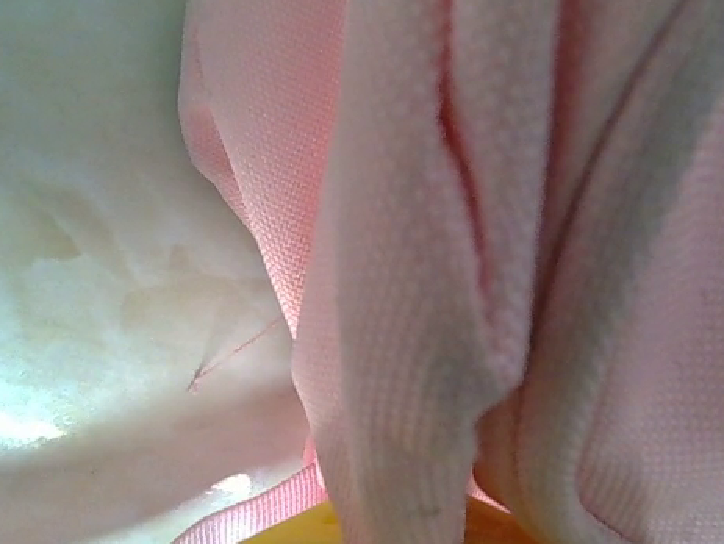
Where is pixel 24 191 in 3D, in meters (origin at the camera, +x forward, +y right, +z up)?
(0.108, -0.057, 0.013)

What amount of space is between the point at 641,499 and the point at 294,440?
0.10 m

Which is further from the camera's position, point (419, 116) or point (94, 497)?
point (94, 497)

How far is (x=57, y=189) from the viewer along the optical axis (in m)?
0.11

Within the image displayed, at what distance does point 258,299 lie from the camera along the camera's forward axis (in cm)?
13.4

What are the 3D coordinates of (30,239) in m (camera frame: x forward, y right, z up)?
(0.111, -0.057, 0.005)

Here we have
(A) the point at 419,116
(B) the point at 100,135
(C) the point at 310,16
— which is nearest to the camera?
(A) the point at 419,116

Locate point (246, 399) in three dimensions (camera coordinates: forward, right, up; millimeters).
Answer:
(142, -26, -29)

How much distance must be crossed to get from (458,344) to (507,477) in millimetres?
18

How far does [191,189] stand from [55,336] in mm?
37

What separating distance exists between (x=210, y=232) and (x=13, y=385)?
1.81 inches

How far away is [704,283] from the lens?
56 millimetres

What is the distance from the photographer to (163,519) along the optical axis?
0.469 ft

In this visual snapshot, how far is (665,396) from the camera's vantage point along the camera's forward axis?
2.29 inches

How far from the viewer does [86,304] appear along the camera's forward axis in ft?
0.39

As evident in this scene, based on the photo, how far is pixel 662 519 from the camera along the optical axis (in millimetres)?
61

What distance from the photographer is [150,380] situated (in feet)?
0.43

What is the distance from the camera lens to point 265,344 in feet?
0.46

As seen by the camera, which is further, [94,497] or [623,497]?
[94,497]

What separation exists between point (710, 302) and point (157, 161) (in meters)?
0.10

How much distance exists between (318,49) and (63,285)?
71mm

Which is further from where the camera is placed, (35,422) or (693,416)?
(35,422)

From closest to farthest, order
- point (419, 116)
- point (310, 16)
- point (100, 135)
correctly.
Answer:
point (419, 116) < point (310, 16) < point (100, 135)
